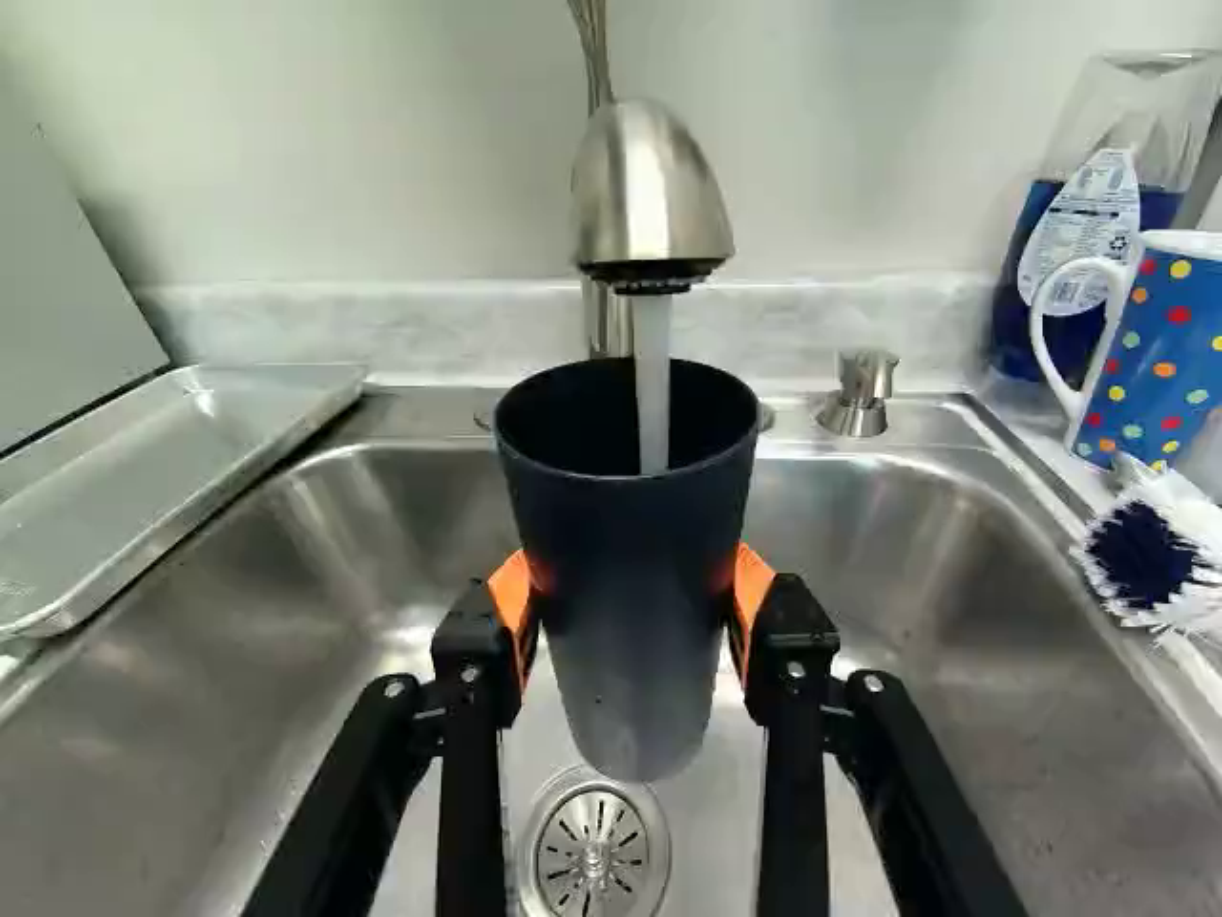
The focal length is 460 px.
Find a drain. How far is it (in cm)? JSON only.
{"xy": [598, 853], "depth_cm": 34.7}
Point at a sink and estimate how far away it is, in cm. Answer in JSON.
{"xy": [871, 535], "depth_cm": 36.4}
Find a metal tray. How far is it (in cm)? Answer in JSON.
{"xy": [191, 467], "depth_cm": 37.2}
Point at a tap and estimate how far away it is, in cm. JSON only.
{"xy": [650, 186], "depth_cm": 13.0}
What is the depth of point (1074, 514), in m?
0.283
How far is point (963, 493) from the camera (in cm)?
32.1
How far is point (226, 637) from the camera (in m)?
0.317
